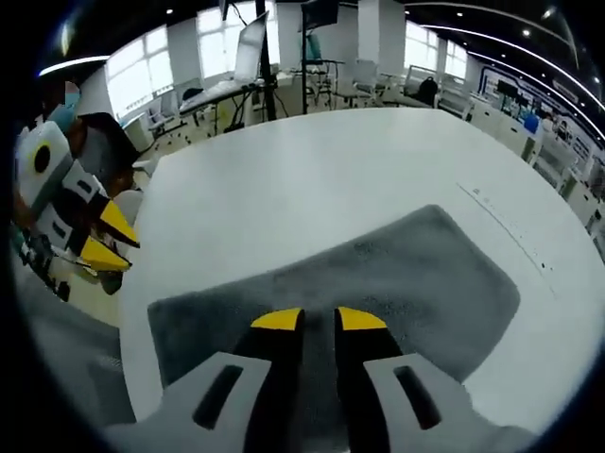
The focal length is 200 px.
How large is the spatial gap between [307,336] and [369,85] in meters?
3.486

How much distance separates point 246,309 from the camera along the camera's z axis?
16.4cm

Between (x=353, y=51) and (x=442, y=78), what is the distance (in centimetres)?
276.5

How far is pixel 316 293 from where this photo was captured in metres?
0.180

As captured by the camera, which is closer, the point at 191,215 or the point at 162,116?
the point at 191,215

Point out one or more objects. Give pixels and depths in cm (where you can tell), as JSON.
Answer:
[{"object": "towel", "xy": [397, 283], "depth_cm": 18.0}, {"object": "seated person", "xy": [90, 142]}]

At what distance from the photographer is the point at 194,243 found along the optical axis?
22.7cm

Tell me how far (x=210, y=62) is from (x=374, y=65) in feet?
10.644

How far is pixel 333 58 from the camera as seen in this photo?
3.420 metres

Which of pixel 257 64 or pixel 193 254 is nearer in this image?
pixel 193 254

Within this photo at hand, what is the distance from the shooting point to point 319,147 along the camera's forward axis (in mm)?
389

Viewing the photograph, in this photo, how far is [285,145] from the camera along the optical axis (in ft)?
1.322

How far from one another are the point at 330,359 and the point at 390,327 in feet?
0.199

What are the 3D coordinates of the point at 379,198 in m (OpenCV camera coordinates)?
(0.097, -0.030, 0.271)

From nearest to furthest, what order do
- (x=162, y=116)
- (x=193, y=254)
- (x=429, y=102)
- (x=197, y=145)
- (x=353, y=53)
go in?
1. (x=193, y=254)
2. (x=197, y=145)
3. (x=429, y=102)
4. (x=162, y=116)
5. (x=353, y=53)

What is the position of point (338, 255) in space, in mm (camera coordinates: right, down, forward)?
(29, 38, 209)

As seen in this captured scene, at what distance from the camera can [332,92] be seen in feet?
8.511

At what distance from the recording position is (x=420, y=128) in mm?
491
